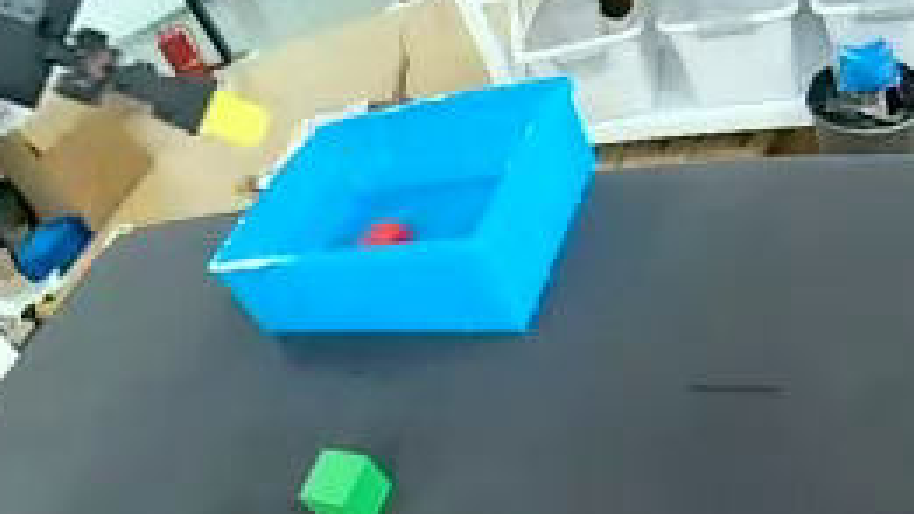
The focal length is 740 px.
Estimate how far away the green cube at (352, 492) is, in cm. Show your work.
True size ~ 4.3 cm
Endpoints: (306, 479), (387, 503)
Size in pixels = sqrt((387 - 306)**2 + (503 - 479)**2) = 84 px
Distance = focal length * true size / size in pixels = 740 * 4.3 / 84 = 37.9 cm
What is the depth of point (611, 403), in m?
0.363
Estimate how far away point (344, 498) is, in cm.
34.9
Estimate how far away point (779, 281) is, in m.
0.375
